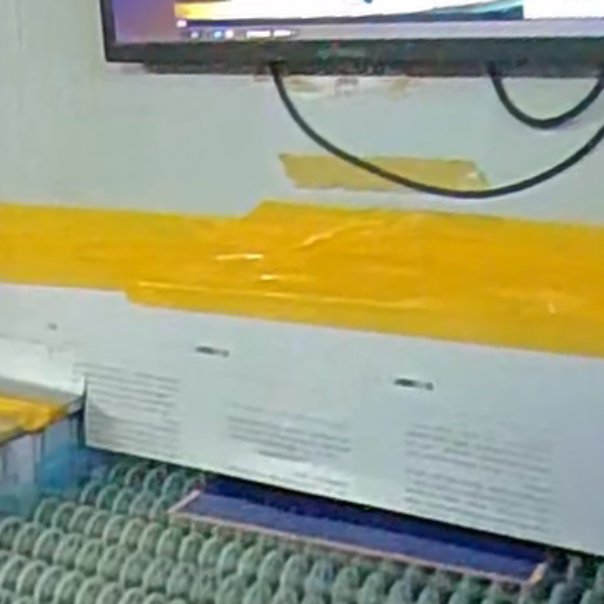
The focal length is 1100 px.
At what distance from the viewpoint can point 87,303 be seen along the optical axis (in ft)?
3.906

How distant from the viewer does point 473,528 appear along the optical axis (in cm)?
99.4

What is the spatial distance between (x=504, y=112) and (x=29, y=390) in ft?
2.026

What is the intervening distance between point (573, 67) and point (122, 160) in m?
0.517

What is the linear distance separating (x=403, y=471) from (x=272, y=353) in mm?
169

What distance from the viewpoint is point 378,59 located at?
948 mm

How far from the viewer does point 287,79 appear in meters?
1.007

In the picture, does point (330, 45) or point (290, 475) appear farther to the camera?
point (290, 475)

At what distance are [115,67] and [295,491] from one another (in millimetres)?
462

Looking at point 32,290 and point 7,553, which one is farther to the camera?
point 32,290

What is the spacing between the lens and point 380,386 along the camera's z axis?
102.3cm

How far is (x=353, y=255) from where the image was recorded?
1.013 m

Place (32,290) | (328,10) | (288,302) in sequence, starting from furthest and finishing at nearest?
(32,290) > (288,302) > (328,10)

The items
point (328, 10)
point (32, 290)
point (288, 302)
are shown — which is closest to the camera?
point (328, 10)

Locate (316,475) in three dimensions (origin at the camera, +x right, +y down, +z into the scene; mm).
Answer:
(14, 164, 1073)

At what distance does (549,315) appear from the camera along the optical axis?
0.926 metres

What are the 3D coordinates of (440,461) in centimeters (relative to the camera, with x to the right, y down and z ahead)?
(12.4, 14.2, 100.7)

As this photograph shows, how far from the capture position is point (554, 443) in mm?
952

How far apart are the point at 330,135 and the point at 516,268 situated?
21.7cm

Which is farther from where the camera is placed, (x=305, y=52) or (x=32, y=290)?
(x=32, y=290)

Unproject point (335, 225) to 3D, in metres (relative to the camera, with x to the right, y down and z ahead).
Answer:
(0.031, -0.071, 1.020)

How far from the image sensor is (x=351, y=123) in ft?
3.285

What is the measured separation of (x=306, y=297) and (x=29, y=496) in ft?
1.152
